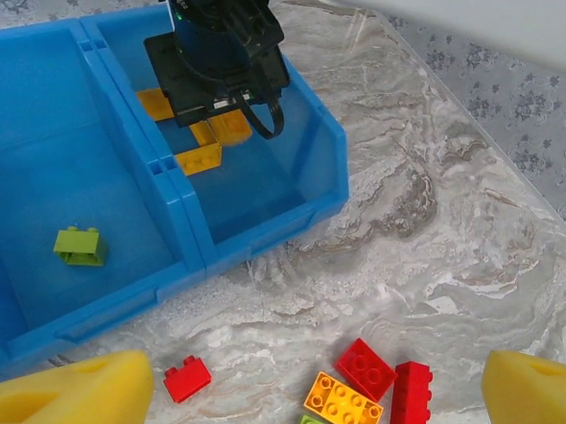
- If I push the blue bin at pixel column 88, row 162 from its left side, will it move toward the centre or away from the centre of the photo?
- Toward the centre.
- If a loop walks image rows from top to bottom, which of the orange-yellow brick at pixel column 348, row 410 or the small green square at pixel column 78, row 247 does it hit first?
- The small green square.
